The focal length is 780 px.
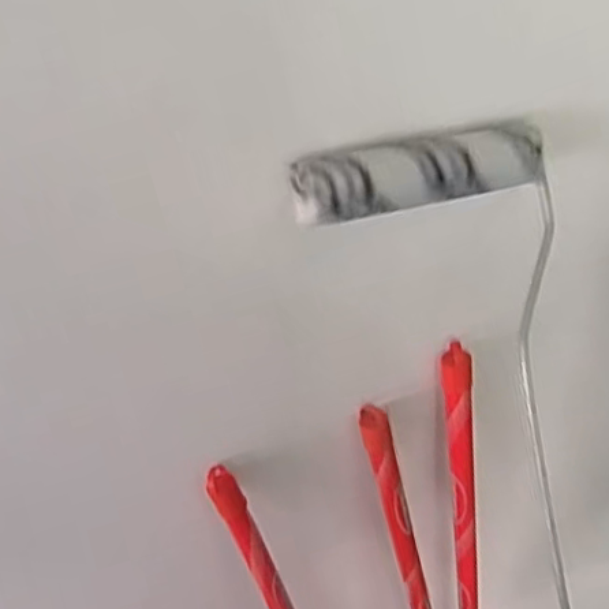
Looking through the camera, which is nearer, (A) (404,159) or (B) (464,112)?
(A) (404,159)

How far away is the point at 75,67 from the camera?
1.772ft

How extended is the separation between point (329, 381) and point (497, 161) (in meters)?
0.229

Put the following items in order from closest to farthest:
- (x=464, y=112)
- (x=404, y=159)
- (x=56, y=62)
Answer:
(x=404, y=159)
(x=56, y=62)
(x=464, y=112)

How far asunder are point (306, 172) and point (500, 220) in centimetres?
21.4

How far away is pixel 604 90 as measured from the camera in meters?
0.650

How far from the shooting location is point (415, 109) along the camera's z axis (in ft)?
2.092

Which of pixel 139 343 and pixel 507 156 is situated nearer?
pixel 507 156

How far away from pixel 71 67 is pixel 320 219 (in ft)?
0.727

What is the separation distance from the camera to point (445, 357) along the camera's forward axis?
2.004 ft

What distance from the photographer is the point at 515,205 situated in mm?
581

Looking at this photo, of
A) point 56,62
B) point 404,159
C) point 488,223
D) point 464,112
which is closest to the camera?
point 404,159

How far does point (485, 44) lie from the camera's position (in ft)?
2.090

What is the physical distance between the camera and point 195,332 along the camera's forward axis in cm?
59.6

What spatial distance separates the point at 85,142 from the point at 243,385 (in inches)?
8.20

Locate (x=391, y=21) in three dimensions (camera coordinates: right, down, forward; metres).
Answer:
(0.062, -0.202, 0.615)

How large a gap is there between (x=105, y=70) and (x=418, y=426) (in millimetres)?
373

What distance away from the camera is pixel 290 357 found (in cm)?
61.5

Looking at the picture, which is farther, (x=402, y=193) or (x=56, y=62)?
(x=56, y=62)

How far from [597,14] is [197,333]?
1.235ft

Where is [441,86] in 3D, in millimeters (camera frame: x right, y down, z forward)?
(104, -162, 637)

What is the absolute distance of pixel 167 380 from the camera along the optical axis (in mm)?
586

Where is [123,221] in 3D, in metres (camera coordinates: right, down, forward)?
(-0.131, -0.057, 0.573)
